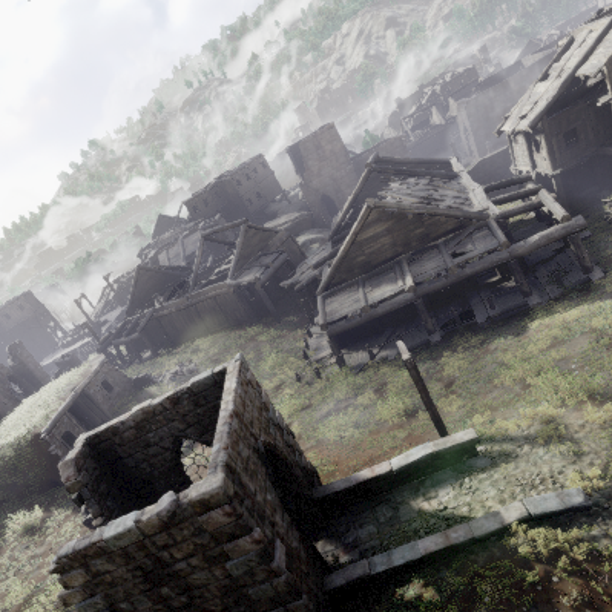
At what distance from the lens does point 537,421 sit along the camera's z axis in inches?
563

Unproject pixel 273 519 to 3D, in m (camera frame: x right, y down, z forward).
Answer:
(-0.72, 4.71, 10.23)

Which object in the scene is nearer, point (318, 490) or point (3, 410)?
point (318, 490)

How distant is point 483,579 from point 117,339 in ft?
124

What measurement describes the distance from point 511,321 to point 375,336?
6.61 meters

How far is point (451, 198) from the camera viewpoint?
2671 cm

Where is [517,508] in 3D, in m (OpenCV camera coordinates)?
(4.61, 4.50, 10.70)

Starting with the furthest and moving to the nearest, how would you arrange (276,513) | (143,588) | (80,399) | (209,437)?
(80,399), (209,437), (276,513), (143,588)

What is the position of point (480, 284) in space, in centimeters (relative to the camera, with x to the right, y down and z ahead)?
(838, -83, 2510)

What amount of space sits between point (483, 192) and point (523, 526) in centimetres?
2015

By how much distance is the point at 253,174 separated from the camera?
69.4m

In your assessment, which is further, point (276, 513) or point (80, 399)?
point (80, 399)

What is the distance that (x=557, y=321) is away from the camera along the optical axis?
64.0ft

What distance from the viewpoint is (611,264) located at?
22.6 m

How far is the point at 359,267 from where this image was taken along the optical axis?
25.5 m

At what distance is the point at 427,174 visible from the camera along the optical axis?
32340mm

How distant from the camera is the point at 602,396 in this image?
13998 millimetres

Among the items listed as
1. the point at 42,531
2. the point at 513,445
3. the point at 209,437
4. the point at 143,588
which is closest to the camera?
the point at 143,588

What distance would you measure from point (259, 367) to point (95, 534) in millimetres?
19555

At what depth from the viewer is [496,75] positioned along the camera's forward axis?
69.2m

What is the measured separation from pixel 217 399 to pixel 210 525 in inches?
223

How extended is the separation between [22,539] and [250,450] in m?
15.2

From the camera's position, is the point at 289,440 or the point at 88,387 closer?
the point at 289,440
